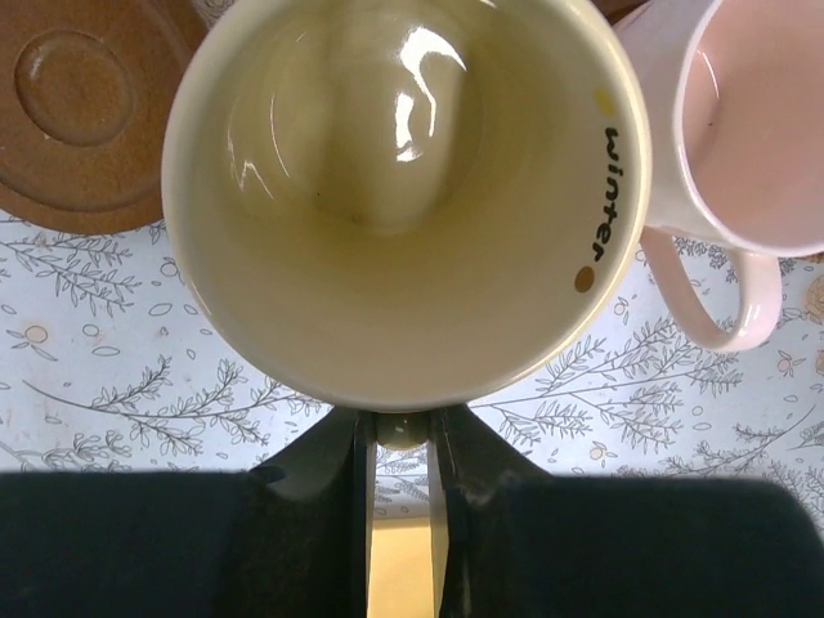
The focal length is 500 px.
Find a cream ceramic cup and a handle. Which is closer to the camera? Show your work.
Cream ceramic cup: at (493, 161), depth ~ 13.9 cm
Handle: at (760, 292), depth ~ 16.2 cm
Comparison: 13.9 < 16.2
Answer: cream ceramic cup
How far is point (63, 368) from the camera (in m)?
0.222
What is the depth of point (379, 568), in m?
0.272
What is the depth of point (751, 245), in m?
0.145
